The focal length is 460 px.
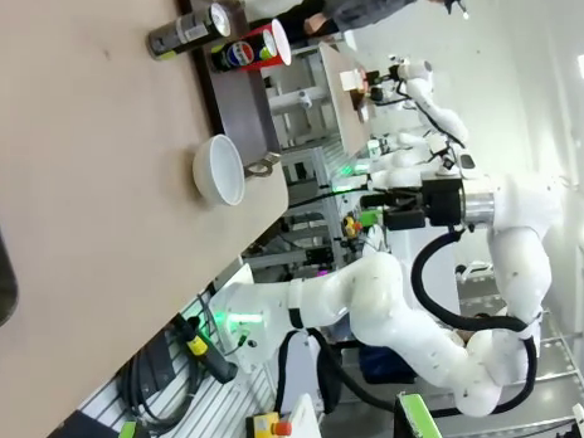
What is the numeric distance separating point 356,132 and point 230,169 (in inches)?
71.45

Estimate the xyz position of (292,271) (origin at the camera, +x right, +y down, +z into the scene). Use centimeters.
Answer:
(0.6, 31.8, 277.9)

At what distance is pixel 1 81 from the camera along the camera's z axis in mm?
358

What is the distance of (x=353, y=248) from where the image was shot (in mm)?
2489

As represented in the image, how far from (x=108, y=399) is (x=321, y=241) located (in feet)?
7.05

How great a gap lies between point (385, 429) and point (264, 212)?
128.95 inches

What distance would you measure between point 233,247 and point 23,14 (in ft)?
1.68

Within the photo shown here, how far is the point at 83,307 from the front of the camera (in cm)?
42.7

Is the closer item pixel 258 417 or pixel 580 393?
pixel 258 417

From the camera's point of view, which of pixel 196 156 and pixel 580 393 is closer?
pixel 196 156

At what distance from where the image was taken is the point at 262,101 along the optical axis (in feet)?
3.43

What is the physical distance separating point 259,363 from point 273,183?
420mm

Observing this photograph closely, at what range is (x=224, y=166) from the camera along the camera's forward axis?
28.84 inches

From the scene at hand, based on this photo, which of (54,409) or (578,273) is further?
(578,273)

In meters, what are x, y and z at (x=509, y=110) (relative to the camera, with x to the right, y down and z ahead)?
(2.202, -1.109, 4.185)

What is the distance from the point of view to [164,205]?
0.60 m

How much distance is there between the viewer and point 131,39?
58.1 centimetres

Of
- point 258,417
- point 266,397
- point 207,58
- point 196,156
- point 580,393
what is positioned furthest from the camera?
point 580,393

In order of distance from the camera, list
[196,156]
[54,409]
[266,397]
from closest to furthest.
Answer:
[54,409] → [196,156] → [266,397]

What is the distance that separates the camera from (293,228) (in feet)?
9.30

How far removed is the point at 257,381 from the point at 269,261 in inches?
63.62

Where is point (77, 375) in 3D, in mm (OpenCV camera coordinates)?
(-211, 155, 399)

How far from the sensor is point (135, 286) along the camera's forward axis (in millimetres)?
514
